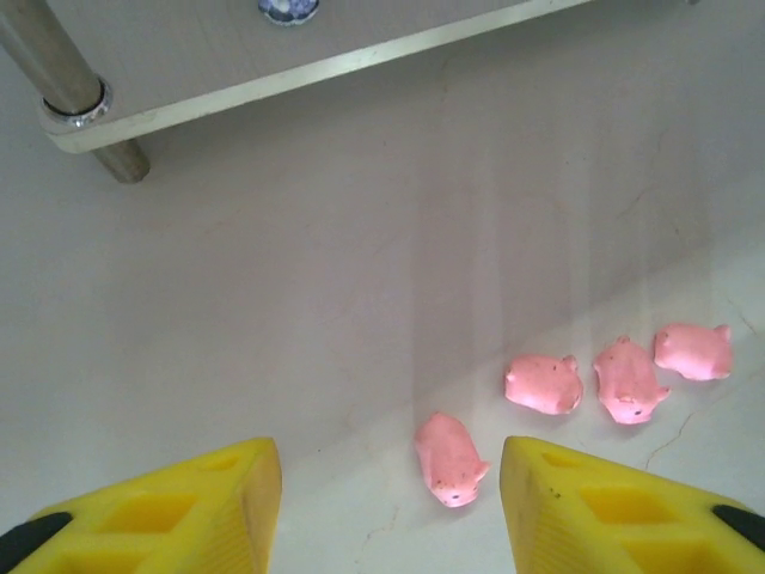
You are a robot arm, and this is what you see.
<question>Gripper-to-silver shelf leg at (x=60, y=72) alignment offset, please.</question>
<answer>left by 0.140 meters, up by 0.068 meters</answer>
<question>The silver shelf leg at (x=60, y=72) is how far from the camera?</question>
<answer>0.198 meters</answer>
